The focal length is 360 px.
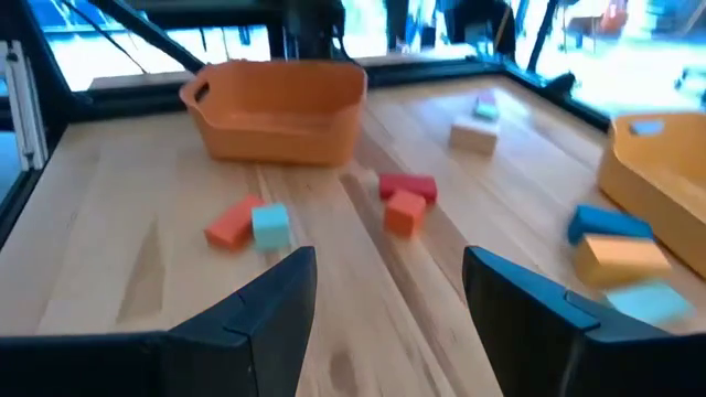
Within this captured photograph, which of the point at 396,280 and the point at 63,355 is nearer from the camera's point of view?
the point at 63,355

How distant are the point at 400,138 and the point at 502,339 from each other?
42.9 cm

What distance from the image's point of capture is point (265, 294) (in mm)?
74

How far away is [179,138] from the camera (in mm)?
470

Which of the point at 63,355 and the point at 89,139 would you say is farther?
the point at 89,139

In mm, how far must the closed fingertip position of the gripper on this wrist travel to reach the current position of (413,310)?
189

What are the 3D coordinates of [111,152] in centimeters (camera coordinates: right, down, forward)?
(-30.5, -5.7, 43.8)

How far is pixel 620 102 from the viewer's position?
105.15 inches

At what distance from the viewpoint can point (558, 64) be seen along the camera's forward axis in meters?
3.293

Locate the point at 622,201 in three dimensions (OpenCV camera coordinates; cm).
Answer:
(28.4, 0.2, 38.5)

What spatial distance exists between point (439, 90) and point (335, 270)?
43.7cm

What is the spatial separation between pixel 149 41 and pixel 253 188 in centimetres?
26.9

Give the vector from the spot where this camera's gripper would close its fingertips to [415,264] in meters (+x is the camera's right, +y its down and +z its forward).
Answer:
(0.039, 0.039, 0.211)

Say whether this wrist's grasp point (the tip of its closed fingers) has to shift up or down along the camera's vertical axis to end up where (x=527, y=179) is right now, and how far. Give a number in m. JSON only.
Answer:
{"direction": "up", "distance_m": 0.043}

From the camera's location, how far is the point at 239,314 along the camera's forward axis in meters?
0.066

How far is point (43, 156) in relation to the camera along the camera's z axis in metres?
0.417

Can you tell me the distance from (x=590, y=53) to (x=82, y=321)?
4.391 metres

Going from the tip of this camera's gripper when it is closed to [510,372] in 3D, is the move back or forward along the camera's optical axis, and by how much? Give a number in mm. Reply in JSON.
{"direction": "back", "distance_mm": 30}

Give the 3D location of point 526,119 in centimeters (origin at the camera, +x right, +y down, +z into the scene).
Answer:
(26.0, -12.4, 55.8)

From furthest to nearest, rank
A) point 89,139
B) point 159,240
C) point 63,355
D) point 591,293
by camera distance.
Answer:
point 89,139, point 159,240, point 591,293, point 63,355

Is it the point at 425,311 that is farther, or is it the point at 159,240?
the point at 159,240

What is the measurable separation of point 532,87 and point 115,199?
660 millimetres

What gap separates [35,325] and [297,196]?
0.759 ft

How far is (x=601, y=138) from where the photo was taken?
521mm

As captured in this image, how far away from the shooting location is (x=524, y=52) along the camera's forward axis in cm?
330.0

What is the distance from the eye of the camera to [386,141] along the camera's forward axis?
48.7 cm

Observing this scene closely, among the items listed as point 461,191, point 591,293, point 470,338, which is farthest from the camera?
point 461,191
